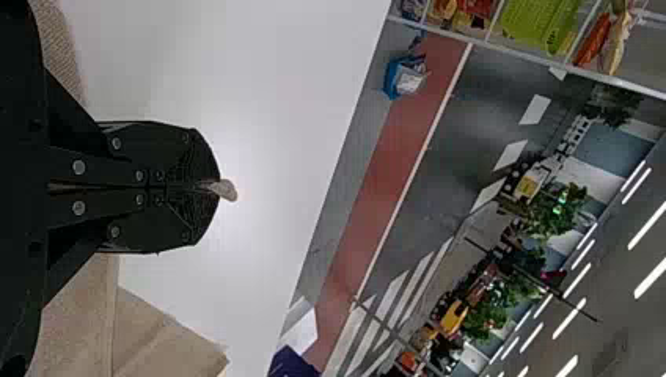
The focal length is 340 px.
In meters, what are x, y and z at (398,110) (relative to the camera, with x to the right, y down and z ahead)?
(0.464, -0.546, 2.433)

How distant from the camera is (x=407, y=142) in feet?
9.26

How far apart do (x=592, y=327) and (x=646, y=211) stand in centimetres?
340.2

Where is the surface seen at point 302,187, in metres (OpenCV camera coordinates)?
(-0.052, 0.001, 0.570)

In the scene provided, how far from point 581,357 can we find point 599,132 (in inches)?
342.87

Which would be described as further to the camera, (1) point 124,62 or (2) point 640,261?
(2) point 640,261

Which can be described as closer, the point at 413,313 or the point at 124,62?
the point at 124,62

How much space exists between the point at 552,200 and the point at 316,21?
942.6 cm

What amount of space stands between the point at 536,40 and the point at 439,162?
259.4 cm

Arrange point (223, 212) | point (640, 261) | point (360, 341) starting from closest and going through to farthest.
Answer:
point (223, 212), point (360, 341), point (640, 261)

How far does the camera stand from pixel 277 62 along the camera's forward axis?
1.325 feet

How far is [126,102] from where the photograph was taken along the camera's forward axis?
0.997 ft

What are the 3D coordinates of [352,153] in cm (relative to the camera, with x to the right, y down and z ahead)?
(12.7, -22.2, 223.7)

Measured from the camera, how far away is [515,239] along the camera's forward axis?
9.37 metres

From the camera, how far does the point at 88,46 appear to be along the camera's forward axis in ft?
0.86

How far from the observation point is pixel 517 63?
13.214 ft

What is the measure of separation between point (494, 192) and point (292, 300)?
6225mm

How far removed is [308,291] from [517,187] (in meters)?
6.96

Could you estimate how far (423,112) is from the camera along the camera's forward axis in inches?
108.68

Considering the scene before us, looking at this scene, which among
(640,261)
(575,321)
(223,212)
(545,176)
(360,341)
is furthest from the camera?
(545,176)

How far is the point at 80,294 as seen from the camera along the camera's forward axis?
1.150 feet

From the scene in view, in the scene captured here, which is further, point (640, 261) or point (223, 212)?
point (640, 261)

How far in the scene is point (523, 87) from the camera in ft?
15.75
